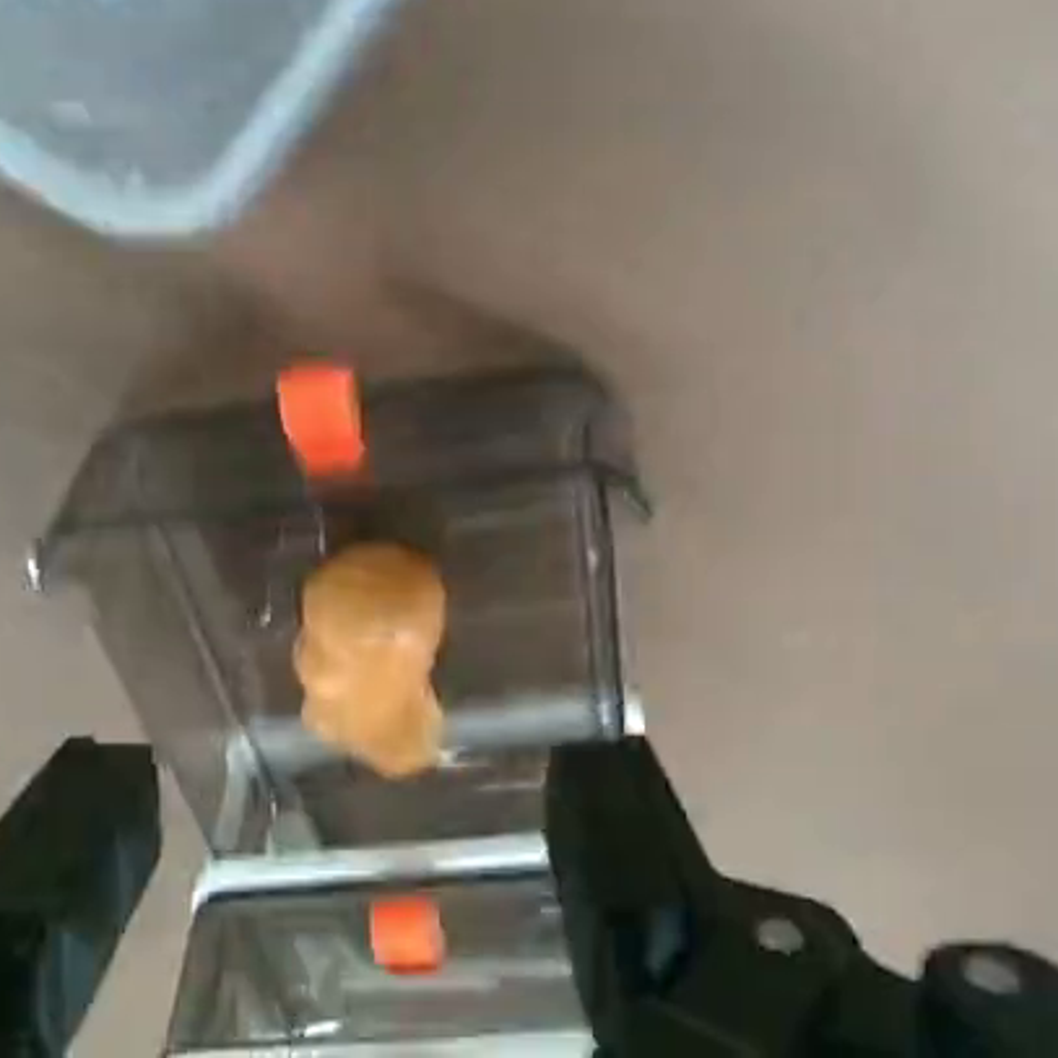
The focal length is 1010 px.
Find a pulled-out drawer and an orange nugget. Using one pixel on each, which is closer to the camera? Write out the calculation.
Pulled-out drawer: at (516, 591), depth: about 27.7 cm
Orange nugget: at (370, 645), depth: about 23.7 cm
Compare the depths: 23.7 < 27.7
Answer: orange nugget
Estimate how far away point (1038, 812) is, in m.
0.331
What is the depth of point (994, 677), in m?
0.292
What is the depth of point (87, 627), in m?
0.291
